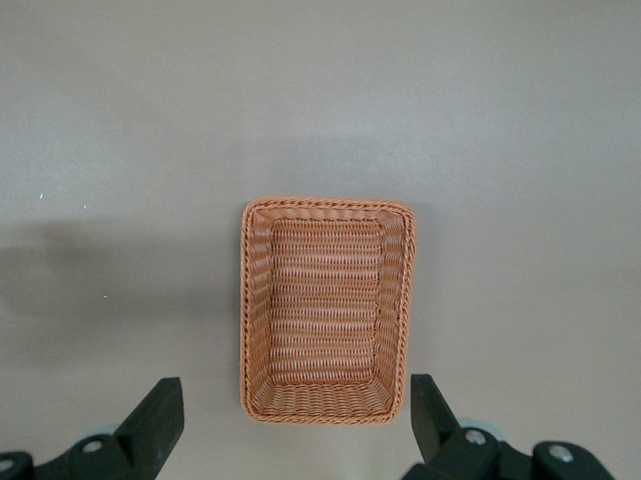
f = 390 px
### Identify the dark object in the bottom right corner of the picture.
It is a black gripper finger with silver screws.

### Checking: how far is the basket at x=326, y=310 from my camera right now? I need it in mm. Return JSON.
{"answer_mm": 610}

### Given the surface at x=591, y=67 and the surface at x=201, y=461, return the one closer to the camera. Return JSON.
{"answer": "surface at x=591, y=67"}

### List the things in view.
woven basket, two black gripper fingers, grey surface

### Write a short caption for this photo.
Empty wicker basket below a robot gripper

